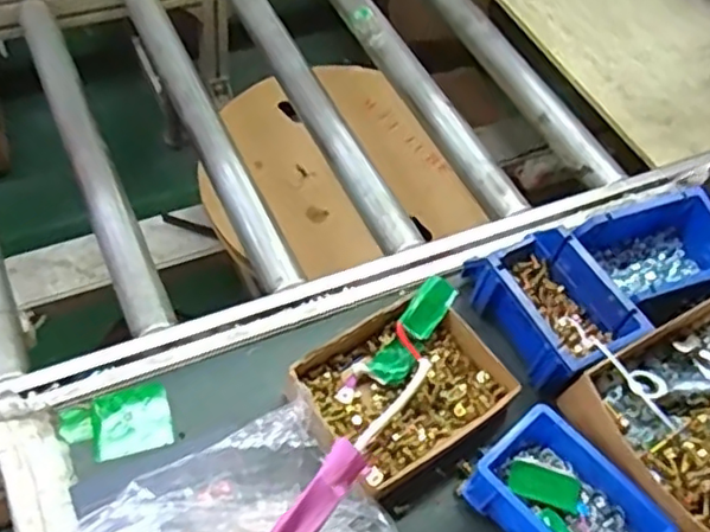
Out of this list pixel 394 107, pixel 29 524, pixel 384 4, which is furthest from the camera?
pixel 384 4

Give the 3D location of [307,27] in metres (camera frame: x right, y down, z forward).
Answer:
(-0.135, -0.669, 2.096)

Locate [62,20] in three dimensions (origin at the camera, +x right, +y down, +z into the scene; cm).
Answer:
(-43.8, -36.7, 109.8)

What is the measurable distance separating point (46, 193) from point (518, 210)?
117.1 cm

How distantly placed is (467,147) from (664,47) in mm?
388

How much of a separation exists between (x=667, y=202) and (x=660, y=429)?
24.4 cm

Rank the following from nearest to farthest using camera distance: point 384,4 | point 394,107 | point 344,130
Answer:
point 344,130
point 394,107
point 384,4

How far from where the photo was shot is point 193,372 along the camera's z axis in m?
0.687

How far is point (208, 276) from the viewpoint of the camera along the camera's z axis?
42.45 inches

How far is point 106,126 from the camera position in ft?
6.149

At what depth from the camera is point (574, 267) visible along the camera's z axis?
2.551ft

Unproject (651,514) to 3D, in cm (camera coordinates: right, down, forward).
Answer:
(24.8, 20.9, 63.1)

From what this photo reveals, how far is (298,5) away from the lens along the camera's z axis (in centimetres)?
206.3

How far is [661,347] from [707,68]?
1.857 ft

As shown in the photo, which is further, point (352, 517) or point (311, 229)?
point (311, 229)

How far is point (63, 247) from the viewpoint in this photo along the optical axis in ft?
3.495

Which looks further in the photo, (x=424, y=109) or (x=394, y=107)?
(x=394, y=107)

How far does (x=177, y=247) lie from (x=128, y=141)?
87.5cm

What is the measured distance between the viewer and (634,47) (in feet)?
3.682

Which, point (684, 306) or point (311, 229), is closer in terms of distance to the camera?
point (684, 306)

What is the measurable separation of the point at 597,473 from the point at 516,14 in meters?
0.739

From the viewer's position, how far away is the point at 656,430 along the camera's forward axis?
684mm

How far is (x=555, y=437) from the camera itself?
67.0cm
